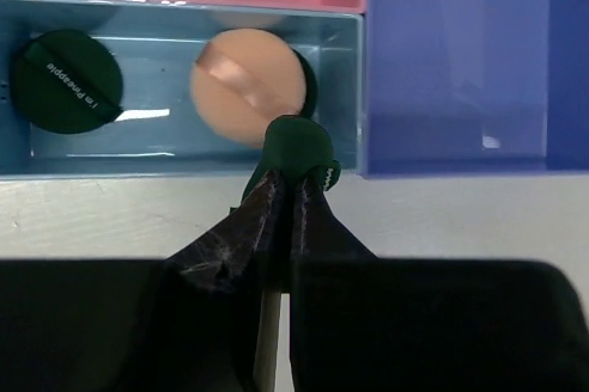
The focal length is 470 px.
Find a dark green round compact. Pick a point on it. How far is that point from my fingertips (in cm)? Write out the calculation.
Where the fingertips would meet: pixel (290, 186), depth: about 14.9 cm
Dark green round compact: pixel (66, 81), depth: about 23.1 cm
Ahead = object depth - fingertip depth = 23.1 - 14.9 = 8.2 cm
Right of the fingertips: about -11.4 cm
Down from the fingertips: about -4.2 cm
Straight-line distance = sqrt(ahead^2 + right^2 + down^2) = sqrt(8.2^2 + (-11.4)^2 + (-4.2)^2) = 14.7 cm
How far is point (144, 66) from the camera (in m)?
0.26
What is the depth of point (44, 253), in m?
0.25
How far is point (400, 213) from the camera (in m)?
0.30
